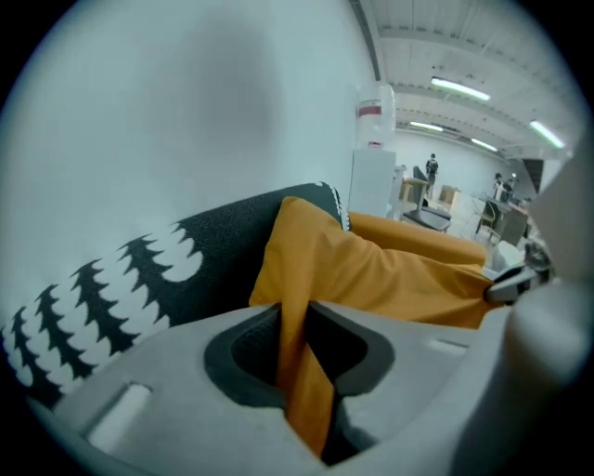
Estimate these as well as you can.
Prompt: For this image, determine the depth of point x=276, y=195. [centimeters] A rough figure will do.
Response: 26

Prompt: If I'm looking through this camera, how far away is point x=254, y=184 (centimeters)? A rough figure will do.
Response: 25

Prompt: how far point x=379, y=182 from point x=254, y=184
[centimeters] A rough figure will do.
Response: 92

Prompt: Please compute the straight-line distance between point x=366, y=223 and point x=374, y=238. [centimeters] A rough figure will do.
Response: 6

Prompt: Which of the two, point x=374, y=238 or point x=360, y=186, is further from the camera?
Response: point x=360, y=186

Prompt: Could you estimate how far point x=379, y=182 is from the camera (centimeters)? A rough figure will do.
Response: 85

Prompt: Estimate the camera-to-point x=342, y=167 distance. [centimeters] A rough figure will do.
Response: 71

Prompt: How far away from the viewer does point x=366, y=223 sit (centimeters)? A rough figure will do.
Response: 48

